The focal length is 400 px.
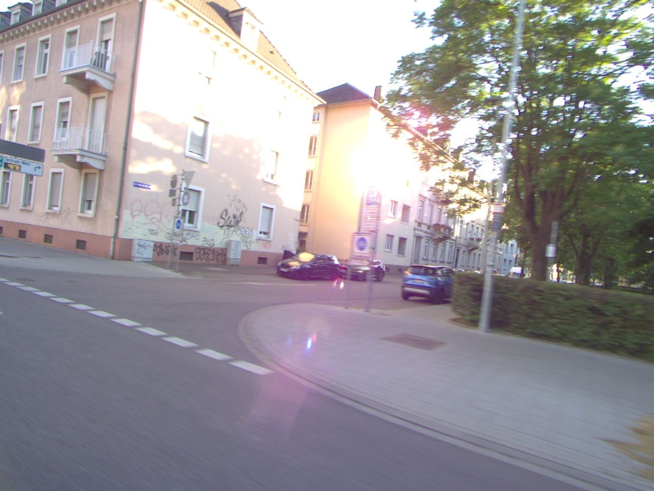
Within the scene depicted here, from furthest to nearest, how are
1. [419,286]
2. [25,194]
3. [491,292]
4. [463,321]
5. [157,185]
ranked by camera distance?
[25,194] > [157,185] > [419,286] > [463,321] > [491,292]

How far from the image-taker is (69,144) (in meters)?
18.0

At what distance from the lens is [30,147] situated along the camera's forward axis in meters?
22.4

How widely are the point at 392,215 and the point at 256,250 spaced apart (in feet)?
52.2

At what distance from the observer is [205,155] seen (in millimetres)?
20813

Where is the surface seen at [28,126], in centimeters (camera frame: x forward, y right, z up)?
(2264, -1599, 615)

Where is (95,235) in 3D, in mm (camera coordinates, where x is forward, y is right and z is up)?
(18509, -10291, 426)

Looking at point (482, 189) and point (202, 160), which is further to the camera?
point (482, 189)

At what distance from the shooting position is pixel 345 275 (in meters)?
25.4

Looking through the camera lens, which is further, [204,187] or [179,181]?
[204,187]

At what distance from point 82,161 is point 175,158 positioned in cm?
370

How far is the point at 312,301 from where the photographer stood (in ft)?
43.6

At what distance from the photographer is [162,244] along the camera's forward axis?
1906 centimetres

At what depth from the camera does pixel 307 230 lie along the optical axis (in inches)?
1345

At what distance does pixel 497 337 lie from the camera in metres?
8.83

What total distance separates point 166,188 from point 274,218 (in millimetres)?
7681

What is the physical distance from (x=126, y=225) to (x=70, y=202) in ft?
14.6

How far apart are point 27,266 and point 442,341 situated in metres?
12.6

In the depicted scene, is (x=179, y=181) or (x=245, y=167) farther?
(x=245, y=167)

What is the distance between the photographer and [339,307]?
1232 cm

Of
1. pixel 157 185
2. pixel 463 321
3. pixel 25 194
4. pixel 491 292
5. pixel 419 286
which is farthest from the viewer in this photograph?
pixel 25 194

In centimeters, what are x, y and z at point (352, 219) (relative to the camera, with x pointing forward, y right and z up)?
(3203, 201, 194)

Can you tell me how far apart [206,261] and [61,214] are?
23.2 feet
